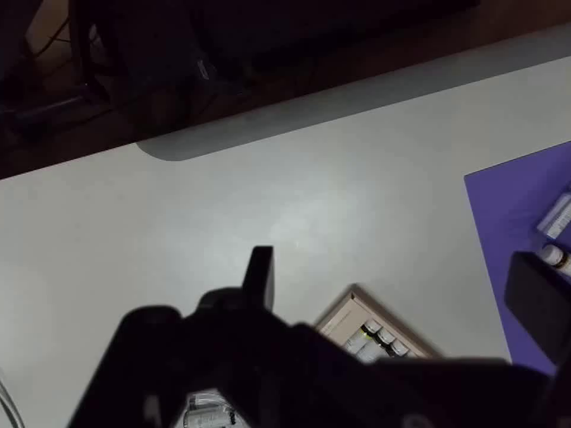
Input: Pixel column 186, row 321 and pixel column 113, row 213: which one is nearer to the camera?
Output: Pixel column 186, row 321
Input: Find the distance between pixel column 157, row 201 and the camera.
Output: 55.0 cm
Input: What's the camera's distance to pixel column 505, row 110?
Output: 48.4 cm
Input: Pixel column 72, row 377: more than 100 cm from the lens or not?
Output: No
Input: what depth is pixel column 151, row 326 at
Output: 10.5 cm
